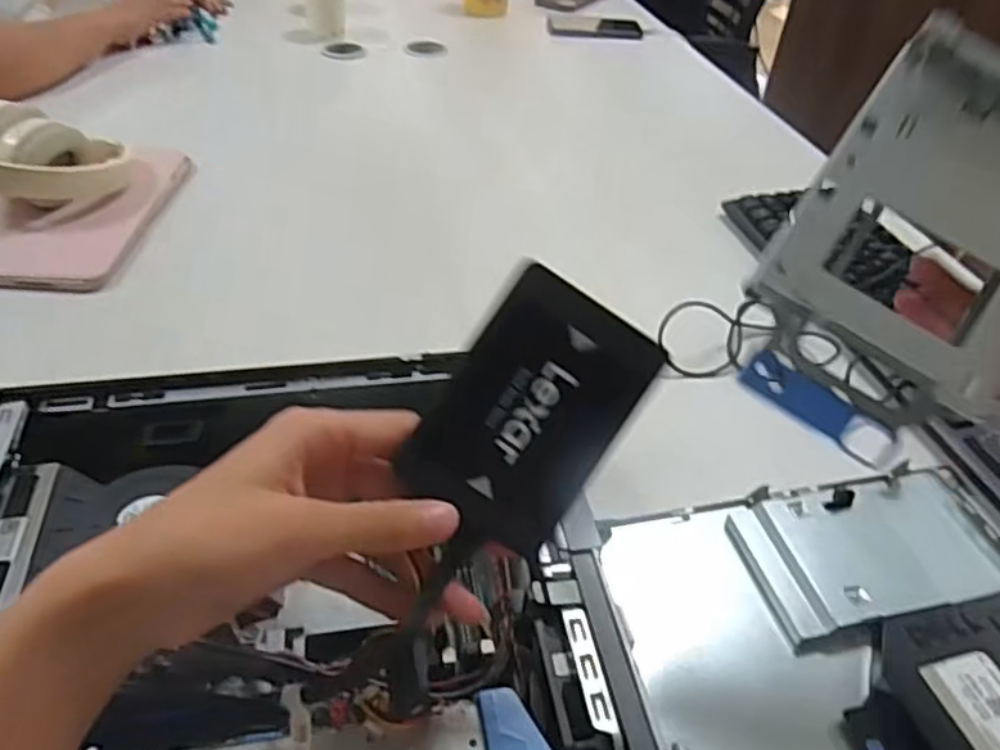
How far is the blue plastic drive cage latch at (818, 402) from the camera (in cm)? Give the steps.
Opposite edges: (747, 362), (893, 459)
True span across the view ≈ 8.6 cm
Span in pixels = √((893 − 747)² + (459 − 362)²) = 175 px
Focal length ≈ 770 px
Distance from the camera = focal length × true span / span in pixels = 770 × 8.6 / 175 = 37.8 cm
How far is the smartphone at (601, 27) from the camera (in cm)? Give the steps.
Opposite edges: (546, 24), (643, 31)
True span across the view ≈ 16.6 cm
Span in pixels = √((643 − 546)² + (31 − 24)²) = 97 px
Distance from the camera = focal length × true span / span in pixels = 770 × 16.6 / 97 = 131.8 cm
